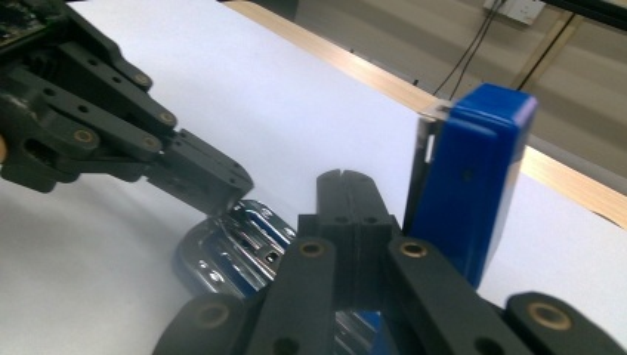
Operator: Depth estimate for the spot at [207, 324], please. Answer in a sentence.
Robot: The spot at [207, 324] sits 5.1 cm from the camera.
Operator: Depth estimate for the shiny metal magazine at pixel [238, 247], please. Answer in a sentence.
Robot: The shiny metal magazine at pixel [238, 247] sits 15.6 cm from the camera.
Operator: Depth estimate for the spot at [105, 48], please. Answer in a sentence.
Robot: The spot at [105, 48] sits 13.3 cm from the camera.
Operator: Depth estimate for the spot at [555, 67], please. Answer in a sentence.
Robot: The spot at [555, 67] sits 112.2 cm from the camera.
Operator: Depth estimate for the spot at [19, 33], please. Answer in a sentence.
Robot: The spot at [19, 33] sits 10.8 cm from the camera.
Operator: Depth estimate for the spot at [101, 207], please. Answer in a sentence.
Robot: The spot at [101, 207] sits 17.7 cm from the camera.
